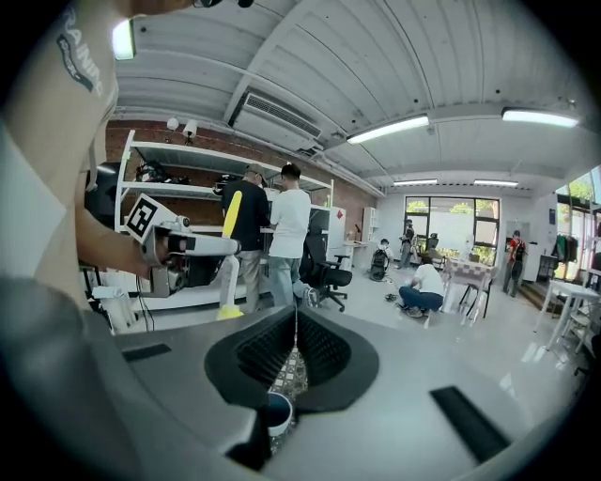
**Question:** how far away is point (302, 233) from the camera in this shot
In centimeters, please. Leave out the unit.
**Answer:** 129.7

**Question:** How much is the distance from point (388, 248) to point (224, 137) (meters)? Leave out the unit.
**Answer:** 4.097

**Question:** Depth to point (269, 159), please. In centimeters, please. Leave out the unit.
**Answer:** 232.5

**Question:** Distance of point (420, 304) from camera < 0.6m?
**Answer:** no

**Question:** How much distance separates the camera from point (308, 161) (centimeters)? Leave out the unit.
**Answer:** 279.8

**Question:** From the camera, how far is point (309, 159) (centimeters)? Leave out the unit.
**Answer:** 269.7

